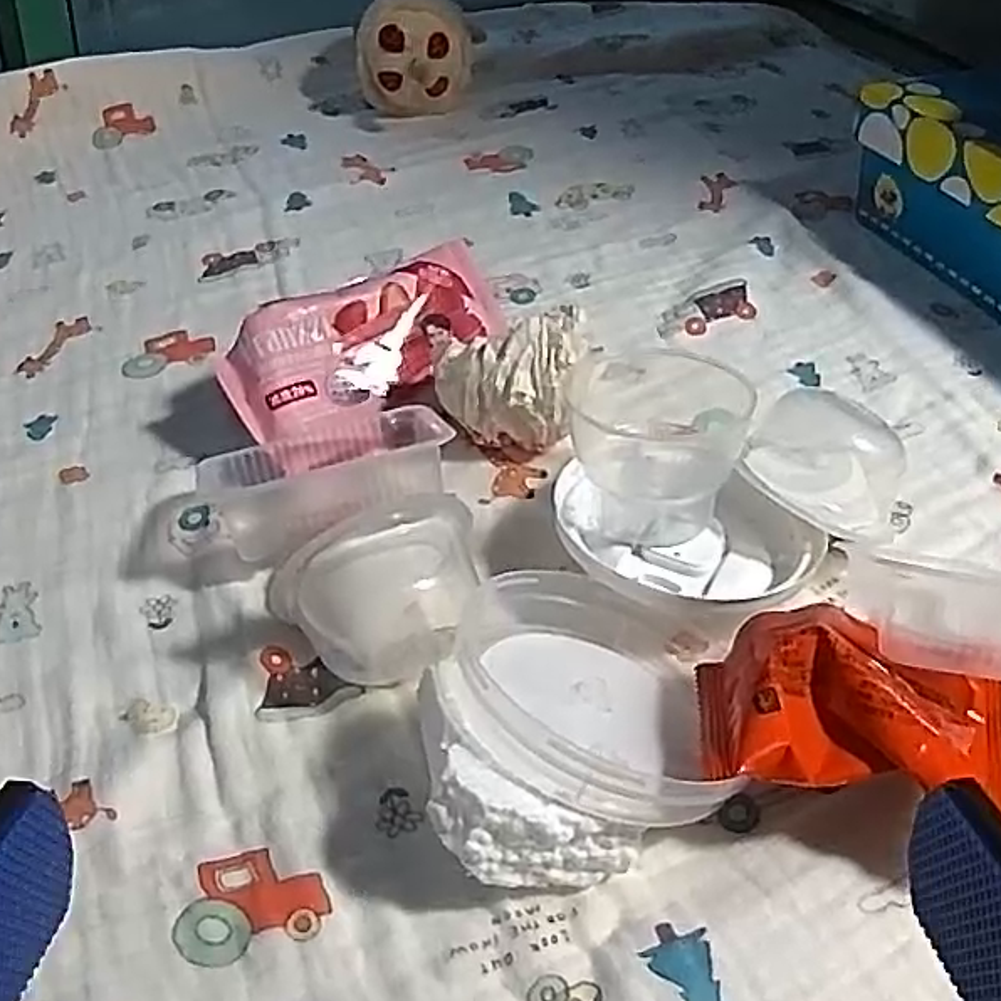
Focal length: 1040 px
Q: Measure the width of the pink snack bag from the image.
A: Roughly 4.9 cm.
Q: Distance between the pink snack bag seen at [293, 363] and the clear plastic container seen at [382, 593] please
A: Roughly 13.7 cm.
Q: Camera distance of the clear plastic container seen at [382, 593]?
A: Roughly 29.8 cm.
